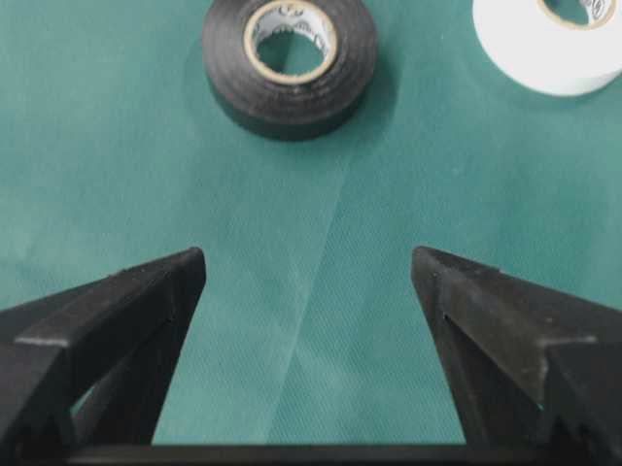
What is the Euclidean distance between pixel 455,299 and pixel 192,149 (millimetres)?
Pixel 455,299 and pixel 192,149 sit about 158 millimeters from each other.

Say how far pixel 326,164 is from pixel 590,284. Use millimetres.
The 3D distance between pixel 326,164 and pixel 590,284 comes to 116 millimeters.

From the camera's viewpoint, is pixel 24,242 closer in than pixel 455,299?
no

Taking depth into account, what's the distance between pixel 24,242 and pixel 17,185 (millimetres)?
Taking depth into account, pixel 24,242 and pixel 17,185 are 23 millimeters apart.

How much distance separates the camera from pixel 584,16 (millimetres)?
From the viewpoint of this photo, pixel 584,16 is 275 millimeters away.

Looking at this photo, what's the depth of pixel 590,284 (millimetres)?
The range from the camera to pixel 590,284 is 251 millimeters.

Looking at this photo, what's the depth of pixel 192,149 (millimetres)?
The photo places pixel 192,149 at a depth of 253 millimeters.

